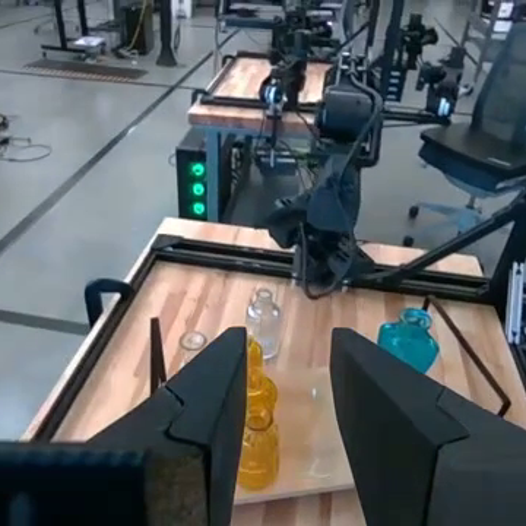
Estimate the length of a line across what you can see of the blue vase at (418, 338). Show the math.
Real size ≈ 7.3 cm
Endpoints: (392, 323), (437, 350)
Size in pixels = √((437 - 392)² + (350 - 323)²) = 52 px
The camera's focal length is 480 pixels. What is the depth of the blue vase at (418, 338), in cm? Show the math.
Depth = focal length × real size / size in pixels = 480 × 7.3 / 52 = 67.4 cm
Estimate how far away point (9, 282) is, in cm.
234.2
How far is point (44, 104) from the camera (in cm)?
451.6
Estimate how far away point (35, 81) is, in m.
5.00
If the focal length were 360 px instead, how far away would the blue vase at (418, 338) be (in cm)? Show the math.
Depth = focal length × real size / size in pixels = 360 × 7.3 / 52 = 50.5 cm
